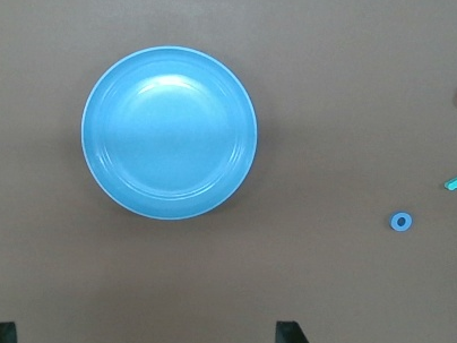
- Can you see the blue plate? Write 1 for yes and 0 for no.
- 1
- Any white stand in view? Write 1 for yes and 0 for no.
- 0
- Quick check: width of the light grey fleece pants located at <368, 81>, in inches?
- Not in view.
